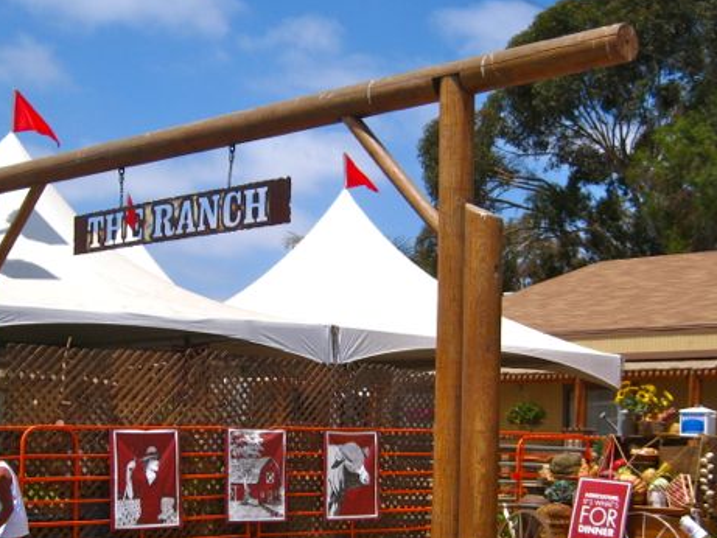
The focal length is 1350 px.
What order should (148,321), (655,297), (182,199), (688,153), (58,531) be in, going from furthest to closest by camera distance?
1. (688,153)
2. (655,297)
3. (148,321)
4. (58,531)
5. (182,199)

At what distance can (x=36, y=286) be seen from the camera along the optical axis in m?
16.8

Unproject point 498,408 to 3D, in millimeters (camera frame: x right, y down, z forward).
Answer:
(745, 742, 7156)

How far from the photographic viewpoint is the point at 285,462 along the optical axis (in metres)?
15.4

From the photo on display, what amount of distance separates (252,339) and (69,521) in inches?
164

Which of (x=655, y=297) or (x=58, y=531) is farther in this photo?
(x=655, y=297)

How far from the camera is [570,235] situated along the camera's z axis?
47.6 m

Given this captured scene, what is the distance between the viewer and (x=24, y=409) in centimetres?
1362

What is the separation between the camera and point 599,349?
27.1 metres

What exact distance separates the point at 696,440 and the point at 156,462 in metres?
5.55

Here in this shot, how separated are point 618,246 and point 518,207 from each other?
4110 millimetres

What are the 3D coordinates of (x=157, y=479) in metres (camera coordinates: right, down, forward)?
(-2.13, 2.24, 14.19)

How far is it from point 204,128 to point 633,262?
2512 centimetres

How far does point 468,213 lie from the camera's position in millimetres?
7413

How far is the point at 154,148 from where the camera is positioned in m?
9.49

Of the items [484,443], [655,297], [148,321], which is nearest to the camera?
[484,443]

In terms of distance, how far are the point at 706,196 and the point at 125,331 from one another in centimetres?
2579

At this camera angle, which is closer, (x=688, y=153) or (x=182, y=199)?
(x=182, y=199)

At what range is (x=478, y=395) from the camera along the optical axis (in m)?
7.22

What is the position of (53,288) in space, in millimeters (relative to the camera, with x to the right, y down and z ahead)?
(-3829, 245, 16879)

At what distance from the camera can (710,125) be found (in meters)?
43.2

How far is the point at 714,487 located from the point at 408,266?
9.66 meters

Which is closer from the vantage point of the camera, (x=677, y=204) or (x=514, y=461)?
(x=514, y=461)
